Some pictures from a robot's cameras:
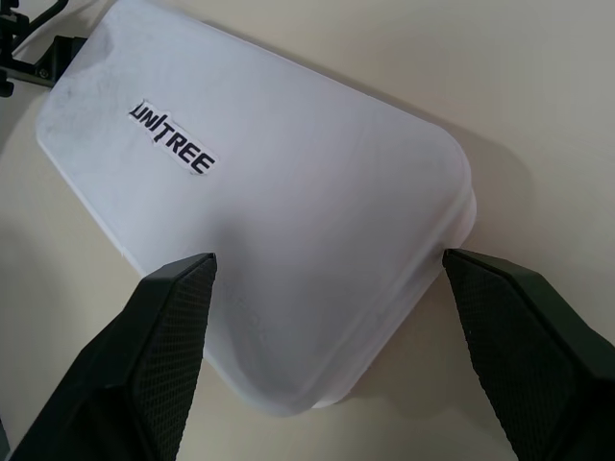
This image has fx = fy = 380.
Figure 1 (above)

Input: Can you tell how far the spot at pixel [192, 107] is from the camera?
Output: approx. 0.142 m
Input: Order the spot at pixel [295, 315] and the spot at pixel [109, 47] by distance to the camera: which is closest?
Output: the spot at pixel [295, 315]
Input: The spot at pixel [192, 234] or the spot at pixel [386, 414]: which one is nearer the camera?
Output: the spot at pixel [386, 414]
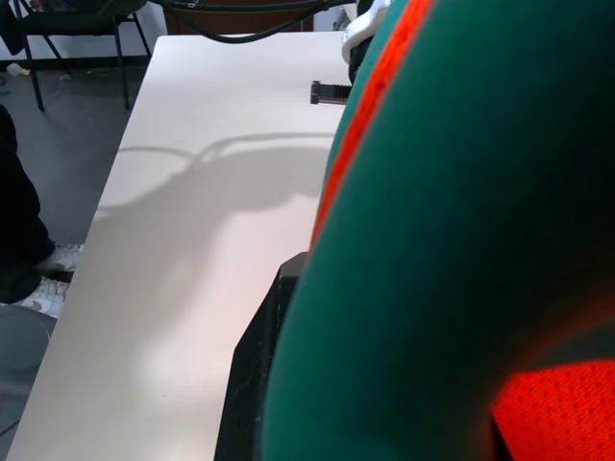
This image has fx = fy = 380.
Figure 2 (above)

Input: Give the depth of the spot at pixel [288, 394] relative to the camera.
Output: approx. 0.065 m
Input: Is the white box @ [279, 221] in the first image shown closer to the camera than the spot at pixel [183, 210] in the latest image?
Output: yes
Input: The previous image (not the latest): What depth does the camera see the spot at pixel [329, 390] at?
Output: approx. 0.097 m
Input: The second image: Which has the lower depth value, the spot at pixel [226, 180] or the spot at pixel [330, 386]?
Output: the spot at pixel [330, 386]
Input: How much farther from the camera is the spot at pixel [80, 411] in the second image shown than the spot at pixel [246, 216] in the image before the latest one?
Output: 0.063 m
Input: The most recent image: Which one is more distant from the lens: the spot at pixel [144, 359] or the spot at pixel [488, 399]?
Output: the spot at pixel [144, 359]
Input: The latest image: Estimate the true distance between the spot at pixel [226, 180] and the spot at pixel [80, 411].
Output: approx. 0.184 m
